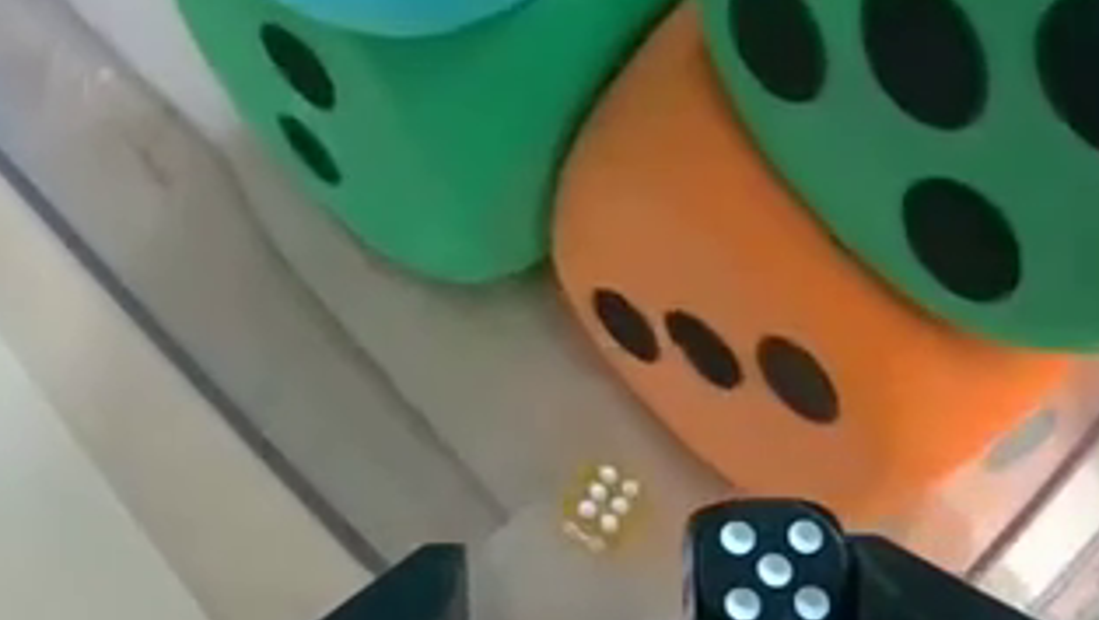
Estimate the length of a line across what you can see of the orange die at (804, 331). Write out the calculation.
Real span ≈ 7.6 cm
Edges: (586, 129), (951, 467)
Apparent span = √((951 − 586)² + (467 − 129)²) = 497 px
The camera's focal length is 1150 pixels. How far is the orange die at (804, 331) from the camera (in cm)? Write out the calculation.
Depth = focal length × real span ÷ apparent span = 1150 × 7.6 ÷ 497 = 17.6 cm
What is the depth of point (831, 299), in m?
0.160
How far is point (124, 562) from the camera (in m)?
0.216
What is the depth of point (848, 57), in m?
0.130
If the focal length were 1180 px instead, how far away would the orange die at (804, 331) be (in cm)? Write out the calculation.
Depth = focal length × real span ÷ apparent span = 1180 × 7.6 ÷ 497 = 18.0 cm
